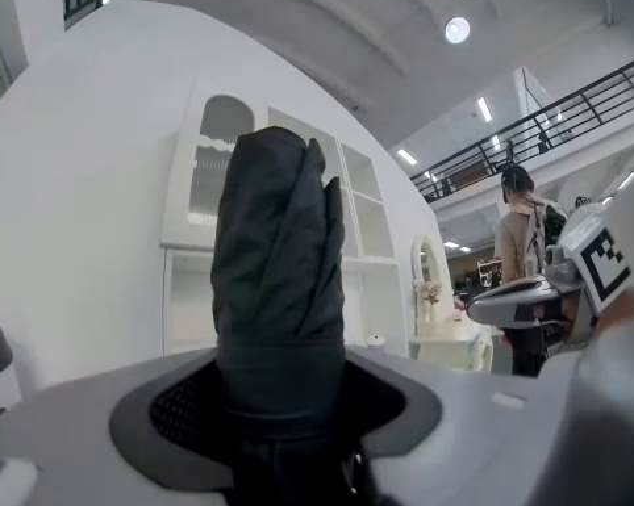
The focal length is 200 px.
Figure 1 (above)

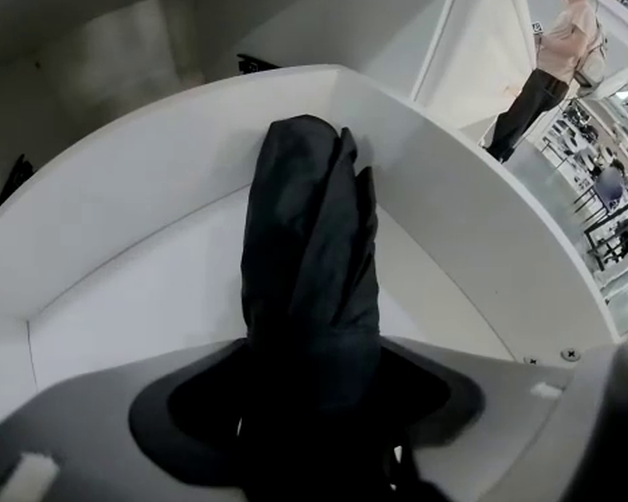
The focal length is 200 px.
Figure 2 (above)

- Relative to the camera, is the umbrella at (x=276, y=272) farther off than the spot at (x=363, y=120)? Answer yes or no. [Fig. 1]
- no
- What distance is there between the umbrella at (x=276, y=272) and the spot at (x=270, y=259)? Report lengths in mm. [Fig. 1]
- It's about 7 millimeters.
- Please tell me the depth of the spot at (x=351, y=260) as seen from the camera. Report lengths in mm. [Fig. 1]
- Depth: 763 millimeters.
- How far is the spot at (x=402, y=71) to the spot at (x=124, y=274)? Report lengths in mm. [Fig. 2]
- approx 226 millimeters
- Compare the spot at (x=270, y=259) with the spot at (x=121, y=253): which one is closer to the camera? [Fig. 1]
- The spot at (x=270, y=259).
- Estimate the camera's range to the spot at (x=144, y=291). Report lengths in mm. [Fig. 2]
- That's 100 millimeters.
